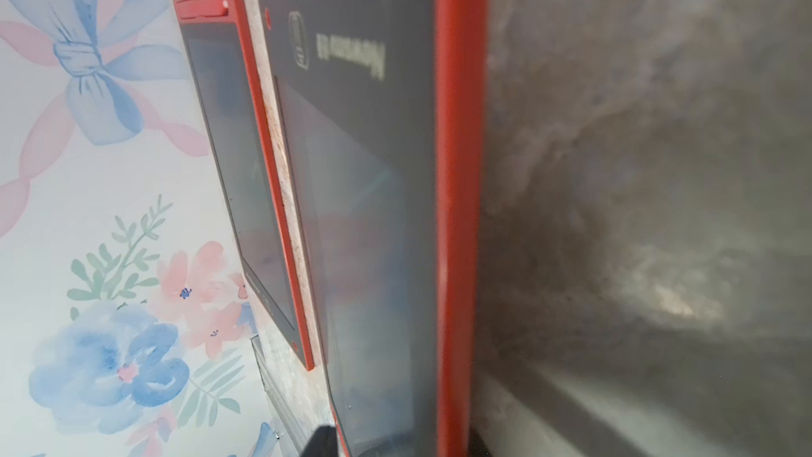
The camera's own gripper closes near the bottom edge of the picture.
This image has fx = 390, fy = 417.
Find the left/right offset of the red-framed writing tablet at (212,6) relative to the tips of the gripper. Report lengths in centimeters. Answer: 10.9 cm to the left
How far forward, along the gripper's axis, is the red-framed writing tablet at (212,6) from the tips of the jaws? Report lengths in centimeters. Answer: ~18.4 cm
